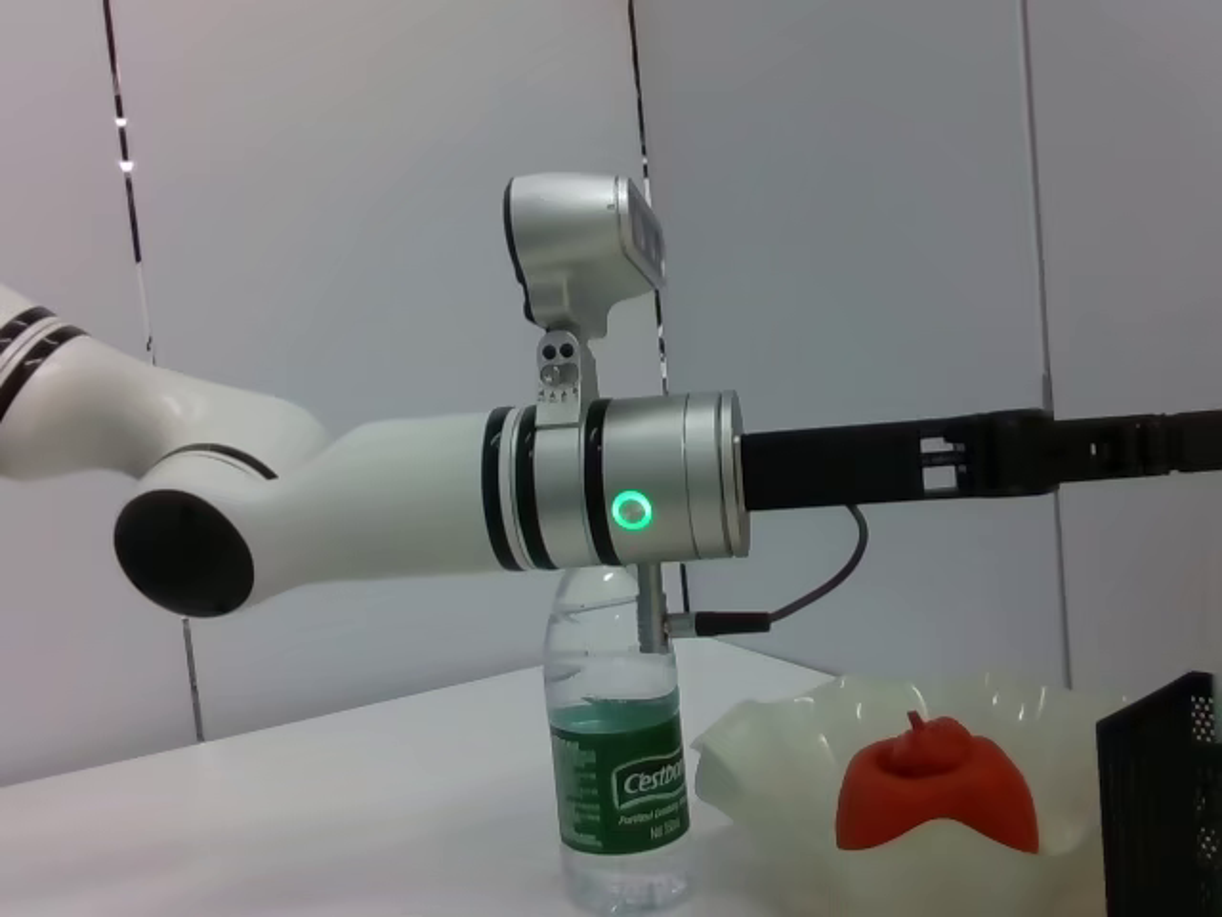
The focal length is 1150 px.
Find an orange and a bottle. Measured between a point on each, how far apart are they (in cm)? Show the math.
Orange: at (936, 784), depth ≈ 48.6 cm
Bottle: at (623, 765), depth ≈ 50.5 cm
Offset across the image ≈ 13.1 cm
Depth offset = 50.5 - 48.6 = 1.9 cm
Straight-line distance = √(offset across the image² + depth offset²) = √(13.1² + 1.9²) = 13.2 cm
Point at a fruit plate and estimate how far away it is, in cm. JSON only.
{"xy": [800, 736], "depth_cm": 60.6}
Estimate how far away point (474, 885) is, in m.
0.565
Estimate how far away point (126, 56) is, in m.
0.841
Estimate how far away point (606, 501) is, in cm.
41.4
